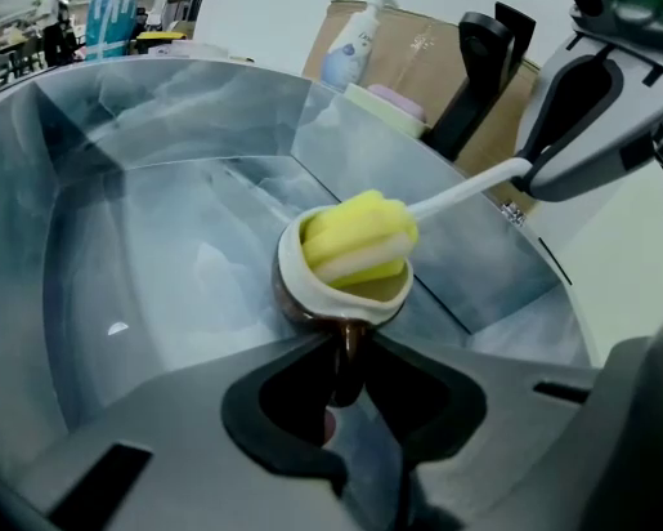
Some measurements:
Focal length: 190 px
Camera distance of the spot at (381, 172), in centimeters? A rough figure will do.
21 cm
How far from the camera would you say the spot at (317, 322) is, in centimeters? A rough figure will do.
12 cm
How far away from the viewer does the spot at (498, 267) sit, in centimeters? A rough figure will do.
16 cm
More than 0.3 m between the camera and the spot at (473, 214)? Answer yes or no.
no
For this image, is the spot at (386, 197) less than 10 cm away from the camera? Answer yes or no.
no
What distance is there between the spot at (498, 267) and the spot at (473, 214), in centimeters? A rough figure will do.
6 cm
